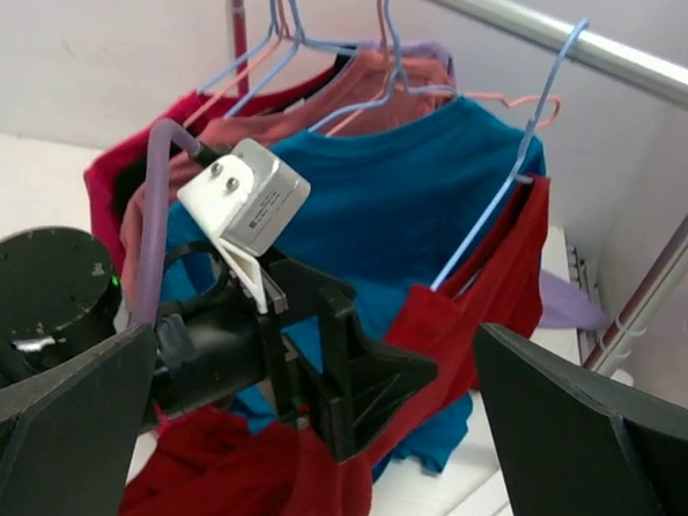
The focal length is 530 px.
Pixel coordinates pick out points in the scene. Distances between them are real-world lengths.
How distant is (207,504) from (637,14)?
2.442ft

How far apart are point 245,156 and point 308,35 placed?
1.806 feet

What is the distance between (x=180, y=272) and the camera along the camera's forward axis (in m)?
0.46

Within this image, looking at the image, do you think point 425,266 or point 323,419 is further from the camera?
point 425,266

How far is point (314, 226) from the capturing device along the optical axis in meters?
0.54

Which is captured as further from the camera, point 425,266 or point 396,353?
point 425,266

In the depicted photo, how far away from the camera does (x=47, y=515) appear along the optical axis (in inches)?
3.49

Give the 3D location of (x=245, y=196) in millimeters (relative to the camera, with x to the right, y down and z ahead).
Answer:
(-44, -27, 234)

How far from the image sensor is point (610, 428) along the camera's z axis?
0.269 feet

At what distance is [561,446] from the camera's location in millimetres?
98

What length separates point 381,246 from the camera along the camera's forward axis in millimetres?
603

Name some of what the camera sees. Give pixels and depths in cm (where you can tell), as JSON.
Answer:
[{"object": "rail", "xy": [583, 45], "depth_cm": 28.6}, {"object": "teal shirt", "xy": [407, 193], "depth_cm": 54.7}, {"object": "pale blue hanger", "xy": [508, 180]}]

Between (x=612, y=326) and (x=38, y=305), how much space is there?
1.217ft

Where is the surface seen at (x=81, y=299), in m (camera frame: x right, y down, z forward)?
(-0.101, 0.016, 0.201)

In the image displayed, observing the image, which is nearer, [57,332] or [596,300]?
[57,332]

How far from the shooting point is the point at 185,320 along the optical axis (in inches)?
10.51

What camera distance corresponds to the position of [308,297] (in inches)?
10.41

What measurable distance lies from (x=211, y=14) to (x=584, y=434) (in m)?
0.78
